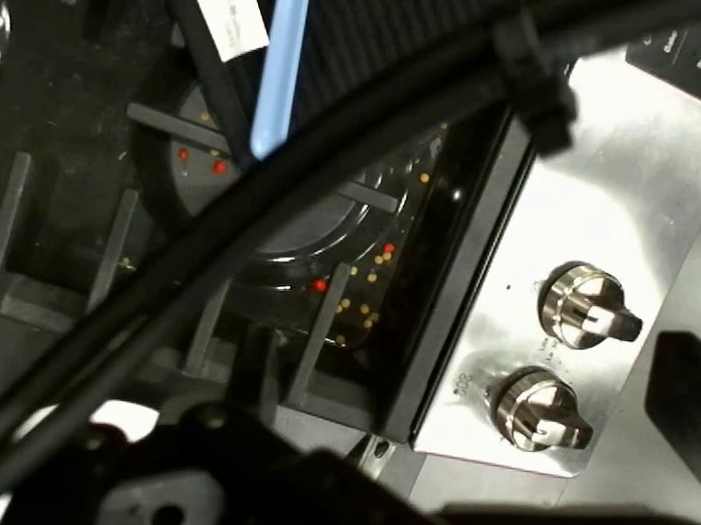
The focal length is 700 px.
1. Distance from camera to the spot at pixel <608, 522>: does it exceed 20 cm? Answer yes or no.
No
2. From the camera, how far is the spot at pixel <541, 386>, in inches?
The camera is 16.7 in from the spot at pixel <541, 386>.
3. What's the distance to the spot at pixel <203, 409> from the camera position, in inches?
Its depth is about 4.5 in.
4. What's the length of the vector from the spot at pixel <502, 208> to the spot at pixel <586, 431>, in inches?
Somewhere around 5.7 in.
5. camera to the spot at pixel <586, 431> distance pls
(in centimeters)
I'd say 41.8 cm.
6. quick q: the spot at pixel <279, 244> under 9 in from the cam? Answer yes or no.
No
